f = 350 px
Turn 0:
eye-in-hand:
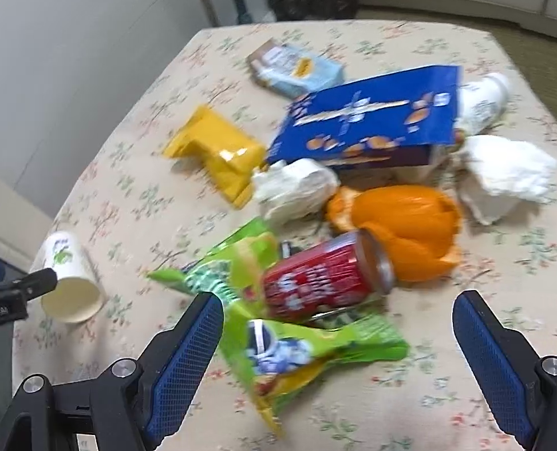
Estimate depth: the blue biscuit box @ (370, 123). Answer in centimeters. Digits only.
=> 27.0
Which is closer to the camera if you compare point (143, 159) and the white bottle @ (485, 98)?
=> white bottle @ (485, 98)
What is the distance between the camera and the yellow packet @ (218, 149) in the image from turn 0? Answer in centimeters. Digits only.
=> 33.9
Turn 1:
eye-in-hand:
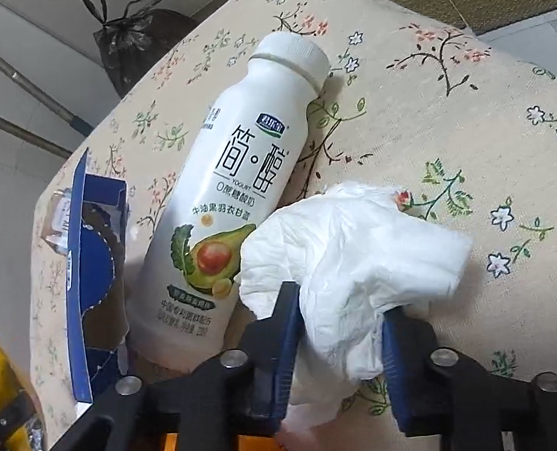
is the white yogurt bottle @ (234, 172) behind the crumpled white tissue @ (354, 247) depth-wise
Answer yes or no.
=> Yes
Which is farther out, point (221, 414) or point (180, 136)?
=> point (180, 136)
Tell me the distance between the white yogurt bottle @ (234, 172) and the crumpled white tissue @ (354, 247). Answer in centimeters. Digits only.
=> 6.1
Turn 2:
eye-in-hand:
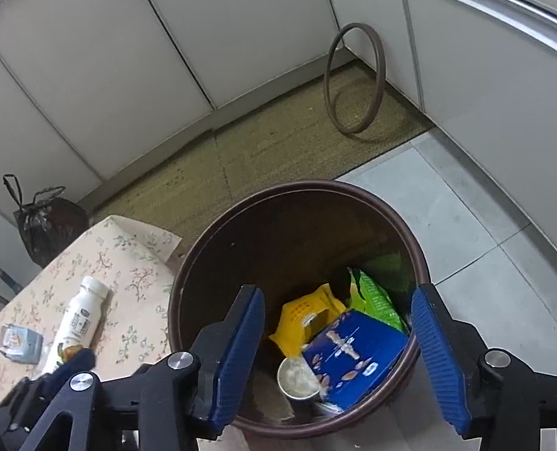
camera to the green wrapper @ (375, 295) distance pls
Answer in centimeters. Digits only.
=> 45.4
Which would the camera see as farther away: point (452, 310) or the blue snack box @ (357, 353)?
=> point (452, 310)
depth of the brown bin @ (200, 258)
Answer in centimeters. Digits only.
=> 39.0
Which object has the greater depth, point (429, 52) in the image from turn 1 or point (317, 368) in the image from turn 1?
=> point (429, 52) in the image from turn 1
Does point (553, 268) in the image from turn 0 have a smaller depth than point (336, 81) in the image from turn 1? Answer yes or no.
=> No
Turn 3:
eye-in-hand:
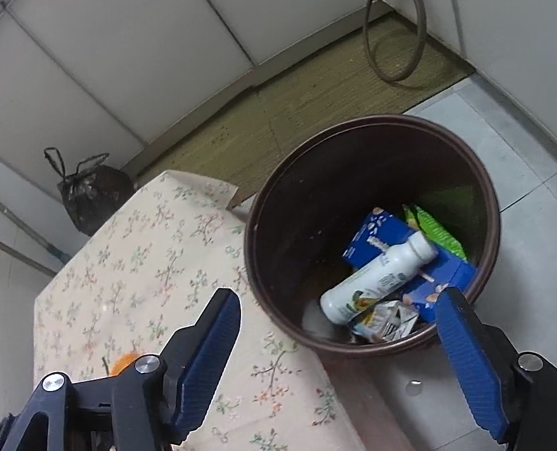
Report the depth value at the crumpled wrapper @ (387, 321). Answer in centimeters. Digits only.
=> 40.8
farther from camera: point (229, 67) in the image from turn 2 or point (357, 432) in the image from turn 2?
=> point (229, 67) in the image from turn 2
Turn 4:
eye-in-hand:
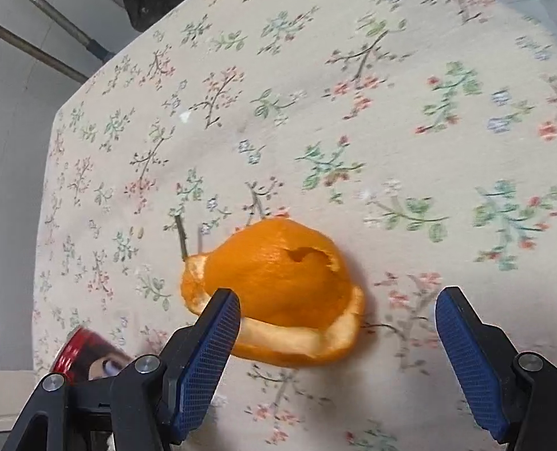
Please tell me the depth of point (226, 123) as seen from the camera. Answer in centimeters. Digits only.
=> 25.6
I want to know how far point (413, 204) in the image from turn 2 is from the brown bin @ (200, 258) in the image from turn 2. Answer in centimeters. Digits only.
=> 42.8
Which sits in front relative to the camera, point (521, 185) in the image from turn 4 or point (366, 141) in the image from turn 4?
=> point (521, 185) in the image from turn 4
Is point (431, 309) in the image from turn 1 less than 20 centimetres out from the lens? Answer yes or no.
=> Yes
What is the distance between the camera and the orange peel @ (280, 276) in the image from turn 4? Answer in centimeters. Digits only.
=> 15.7
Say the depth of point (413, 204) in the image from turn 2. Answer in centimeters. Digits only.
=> 63.5
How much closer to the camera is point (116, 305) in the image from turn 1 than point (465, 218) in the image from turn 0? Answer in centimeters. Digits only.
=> 17.1
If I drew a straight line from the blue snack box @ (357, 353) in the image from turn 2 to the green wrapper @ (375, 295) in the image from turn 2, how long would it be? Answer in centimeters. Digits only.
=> 12.1
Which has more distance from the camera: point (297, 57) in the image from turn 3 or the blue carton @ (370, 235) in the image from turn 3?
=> point (297, 57) in the image from turn 3
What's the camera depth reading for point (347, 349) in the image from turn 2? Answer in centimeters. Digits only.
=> 36.0
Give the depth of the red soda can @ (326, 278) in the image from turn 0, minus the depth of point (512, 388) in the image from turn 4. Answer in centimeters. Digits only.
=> 16.5
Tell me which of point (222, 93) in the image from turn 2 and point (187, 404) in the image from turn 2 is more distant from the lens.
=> point (222, 93) in the image from turn 2
